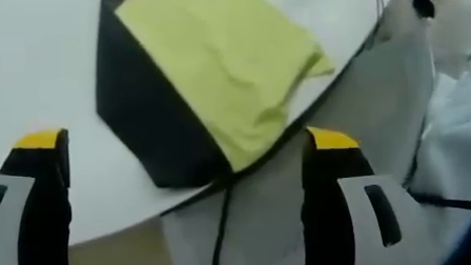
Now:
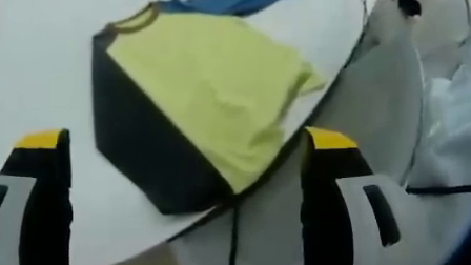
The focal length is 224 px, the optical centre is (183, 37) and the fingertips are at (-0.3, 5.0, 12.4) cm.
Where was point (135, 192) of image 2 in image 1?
[132, 163]
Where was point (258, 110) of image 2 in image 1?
[265, 88]
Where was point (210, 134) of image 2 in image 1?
[215, 106]
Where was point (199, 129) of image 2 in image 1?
[204, 101]
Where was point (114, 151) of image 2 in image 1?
[114, 118]
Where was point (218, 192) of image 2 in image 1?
[218, 168]
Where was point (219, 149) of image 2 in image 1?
[223, 125]
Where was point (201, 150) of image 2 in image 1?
[204, 124]
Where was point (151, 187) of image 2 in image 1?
[150, 159]
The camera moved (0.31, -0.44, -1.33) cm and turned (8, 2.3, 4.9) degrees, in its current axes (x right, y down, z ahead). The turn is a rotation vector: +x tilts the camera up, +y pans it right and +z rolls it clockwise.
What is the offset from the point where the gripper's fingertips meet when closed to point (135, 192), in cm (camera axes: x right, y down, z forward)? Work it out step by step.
Same point in image 1: (132, 163)
Lens distortion: too large to triangulate
Depth ≈ 23.4 cm
Right of the camera ≈ -6.2 cm
Down from the camera ≈ 20.2 cm
From the fingertips = (right, down, depth) − fingertips = (-6.2, 20.2, 23.4) − (-0.3, 5.0, 12.4) = (-5.9, 15.2, 11.0) cm
If I closed now, would that point be between the fingertips? no
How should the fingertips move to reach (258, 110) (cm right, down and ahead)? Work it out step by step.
Same point in image 1: (265, 88)
Lens distortion: small
Without the rotation = (265, 88) rotated by (-8, -2.3, -4.9) degrees = (264, 114)
Shift in x = 264 − 258 = 6 px, too small to triangulate
Depth ≈ 31.1 cm
Right of the camera ≈ 11.3 cm
Down from the camera ≈ 11.1 cm
From the fingertips = (right, down, depth) − fingertips = (11.3, 11.1, 31.1) − (-0.3, 5.0, 12.4) = (11.6, 6.1, 18.7) cm
If I closed now, would that point be between the fingertips? no
